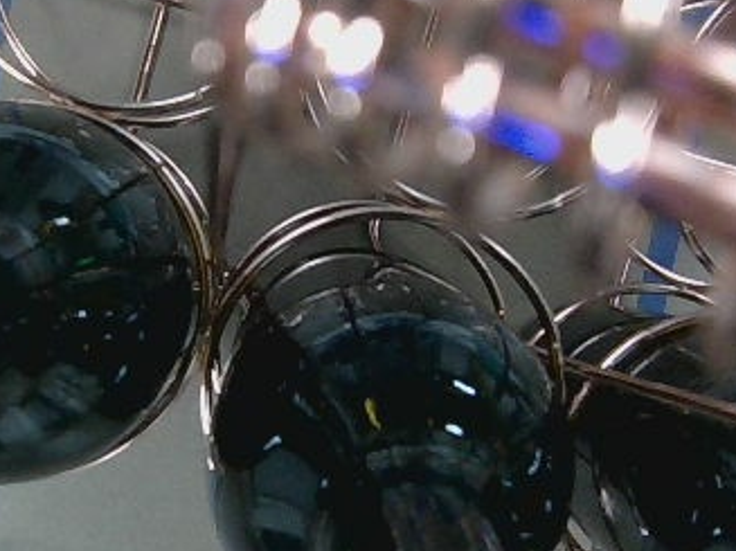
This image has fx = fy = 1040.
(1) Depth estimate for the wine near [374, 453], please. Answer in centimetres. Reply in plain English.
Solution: From the lens, the wine near [374, 453] is about 17.4 cm away.
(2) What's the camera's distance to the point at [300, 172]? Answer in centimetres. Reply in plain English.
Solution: Measured from the camera, the point at [300, 172] is 34.8 cm away.
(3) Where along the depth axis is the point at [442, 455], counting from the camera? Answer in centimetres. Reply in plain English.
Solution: From where the picture was taken, the point at [442, 455] is about 17.0 cm away.
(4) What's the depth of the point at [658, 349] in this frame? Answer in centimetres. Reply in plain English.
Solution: The point at [658, 349] is at a depth of 26.5 cm.
